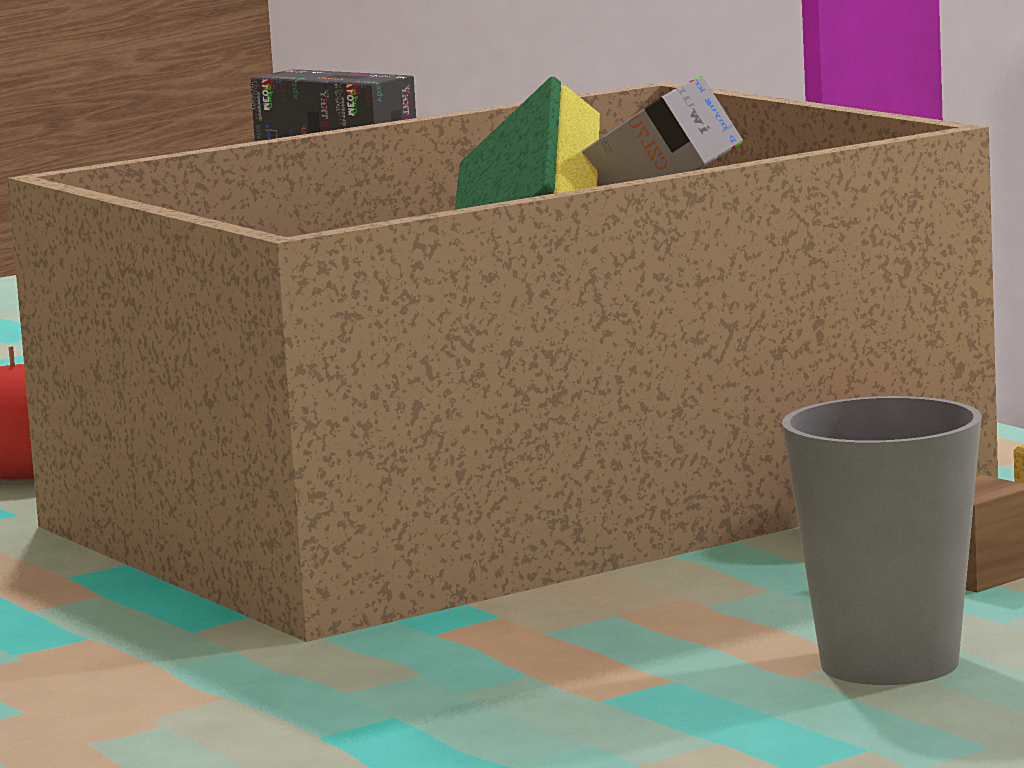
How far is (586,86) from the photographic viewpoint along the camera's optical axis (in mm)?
5590

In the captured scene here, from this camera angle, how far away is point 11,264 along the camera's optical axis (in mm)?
5519

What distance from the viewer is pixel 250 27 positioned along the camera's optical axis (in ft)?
19.447

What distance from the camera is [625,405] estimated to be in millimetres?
1529

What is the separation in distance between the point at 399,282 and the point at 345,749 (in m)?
0.229

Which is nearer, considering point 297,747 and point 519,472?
point 297,747

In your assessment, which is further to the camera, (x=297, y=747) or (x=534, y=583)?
(x=534, y=583)

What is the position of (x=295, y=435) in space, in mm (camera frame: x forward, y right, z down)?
(1439, -90, 21)

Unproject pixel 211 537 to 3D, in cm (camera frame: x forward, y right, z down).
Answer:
(151.6, -13.1, 6.7)

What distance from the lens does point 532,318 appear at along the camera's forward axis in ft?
4.906

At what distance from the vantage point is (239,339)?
1463 millimetres

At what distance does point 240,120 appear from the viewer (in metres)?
5.927

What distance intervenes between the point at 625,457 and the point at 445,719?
0.226 m

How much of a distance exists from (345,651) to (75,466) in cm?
23.9

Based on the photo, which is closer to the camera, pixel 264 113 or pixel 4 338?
pixel 264 113

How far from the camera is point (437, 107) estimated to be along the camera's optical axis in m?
5.783

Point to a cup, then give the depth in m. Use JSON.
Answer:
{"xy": [885, 531], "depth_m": 1.335}

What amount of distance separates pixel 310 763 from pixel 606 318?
0.977ft
